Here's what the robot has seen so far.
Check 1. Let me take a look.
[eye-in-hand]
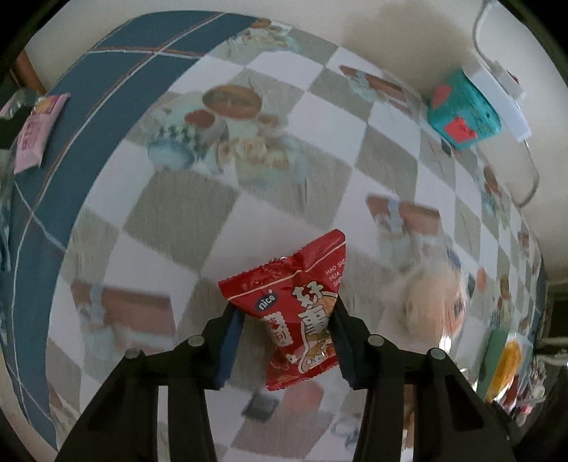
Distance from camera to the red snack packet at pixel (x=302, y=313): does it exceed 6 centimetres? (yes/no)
yes

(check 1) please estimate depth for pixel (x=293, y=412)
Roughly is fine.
approximately 12 centimetres

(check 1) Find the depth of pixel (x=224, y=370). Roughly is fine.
approximately 7 centimetres

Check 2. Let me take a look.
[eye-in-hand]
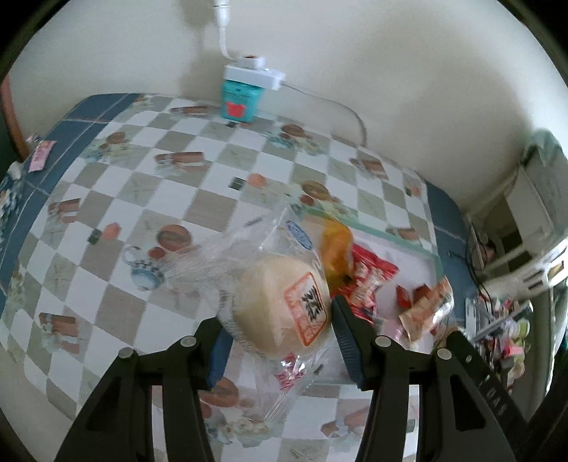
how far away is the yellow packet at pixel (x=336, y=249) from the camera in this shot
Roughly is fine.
approximately 27 centimetres

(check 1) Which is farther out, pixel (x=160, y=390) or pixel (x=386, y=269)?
pixel (x=386, y=269)

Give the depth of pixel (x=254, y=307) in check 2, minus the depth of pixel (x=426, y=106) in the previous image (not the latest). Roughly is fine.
-12 centimetres

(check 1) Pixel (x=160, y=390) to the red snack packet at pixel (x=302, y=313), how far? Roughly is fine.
approximately 12 centimetres

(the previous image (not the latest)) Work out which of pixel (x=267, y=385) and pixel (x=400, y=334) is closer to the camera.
pixel (x=267, y=385)

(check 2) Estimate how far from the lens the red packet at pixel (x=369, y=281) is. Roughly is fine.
approximately 23 centimetres

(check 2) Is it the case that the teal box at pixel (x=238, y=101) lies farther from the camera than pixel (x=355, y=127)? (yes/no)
no

